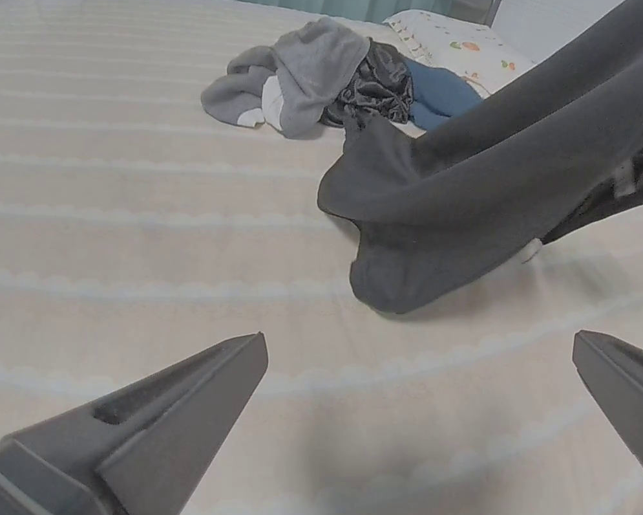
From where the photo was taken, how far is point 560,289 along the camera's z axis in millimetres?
297

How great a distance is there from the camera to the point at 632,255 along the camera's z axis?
13.47 inches

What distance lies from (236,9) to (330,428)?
1.146m

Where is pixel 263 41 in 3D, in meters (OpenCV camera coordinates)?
(-0.159, -0.486, 0.689)

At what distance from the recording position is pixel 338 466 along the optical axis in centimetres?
19.6

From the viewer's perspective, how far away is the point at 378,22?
1352mm

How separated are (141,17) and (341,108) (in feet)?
2.269

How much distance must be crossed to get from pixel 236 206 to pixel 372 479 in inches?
9.96

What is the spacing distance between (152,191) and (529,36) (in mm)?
1189

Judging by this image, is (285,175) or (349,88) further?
(349,88)

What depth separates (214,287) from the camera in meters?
0.270

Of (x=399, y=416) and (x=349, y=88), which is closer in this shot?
(x=399, y=416)

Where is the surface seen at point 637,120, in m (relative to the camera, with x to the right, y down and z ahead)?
(0.138, -0.055, 0.096)

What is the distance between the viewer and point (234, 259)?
0.291 metres

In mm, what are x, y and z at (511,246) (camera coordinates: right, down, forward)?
(111, -3, 179)

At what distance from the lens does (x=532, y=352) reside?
249 mm

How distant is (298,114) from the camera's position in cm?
39.6

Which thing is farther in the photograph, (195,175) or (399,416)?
(195,175)

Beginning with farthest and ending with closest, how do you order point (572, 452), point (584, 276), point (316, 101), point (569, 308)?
point (316, 101)
point (584, 276)
point (569, 308)
point (572, 452)

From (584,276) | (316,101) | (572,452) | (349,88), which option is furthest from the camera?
(349,88)

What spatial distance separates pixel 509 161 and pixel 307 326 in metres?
0.182

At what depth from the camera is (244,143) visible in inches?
15.74

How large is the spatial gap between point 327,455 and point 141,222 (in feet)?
0.786
